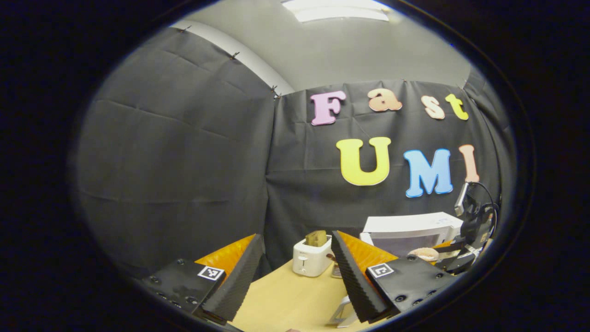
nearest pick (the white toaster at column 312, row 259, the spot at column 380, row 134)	the white toaster at column 312, row 259
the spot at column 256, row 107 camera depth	1035 mm
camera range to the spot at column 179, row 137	529 mm
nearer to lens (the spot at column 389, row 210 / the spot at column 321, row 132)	the spot at column 389, row 210
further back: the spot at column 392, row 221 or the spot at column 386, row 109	the spot at column 386, row 109
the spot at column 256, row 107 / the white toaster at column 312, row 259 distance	1163 mm
